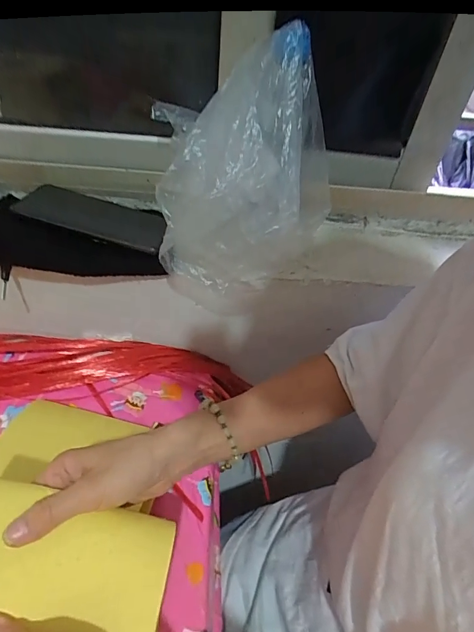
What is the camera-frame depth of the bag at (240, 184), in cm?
38.9
